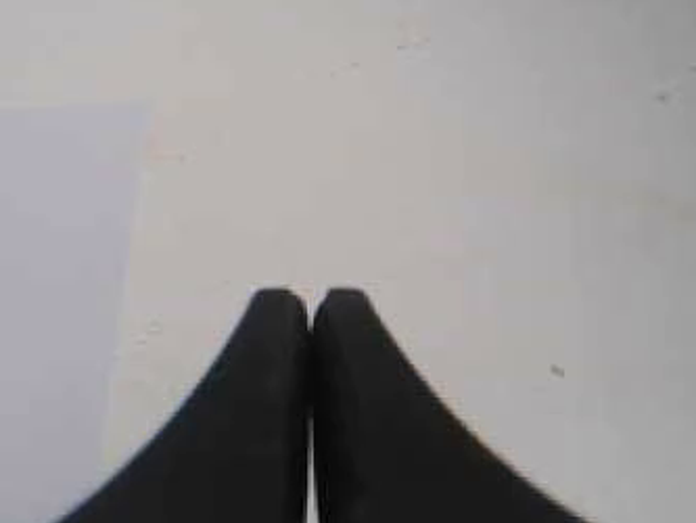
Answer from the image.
Distance between the surface at (508, 172) and the surface at (425, 446) please
Answer:
around 360 mm
Compared to the surface at (567, 415), how much farther from the lens is the surface at (147, 222)?
Answer:
around 74 mm
Camera-to-surface at (383, 21) range?
Answer:
around 537 mm
In this image, which is closer: the surface at (425, 446) or the surface at (439, 203)?
Answer:
the surface at (425, 446)
How far is the surface at (439, 203) from the surface at (214, 124)?
Answer:
around 115 mm
What's the spatial distance between the surface at (567, 415) and the surface at (383, 21)?
Answer:
around 267 mm
Find the depth of the surface at (508, 172).
Answer:
around 435 mm
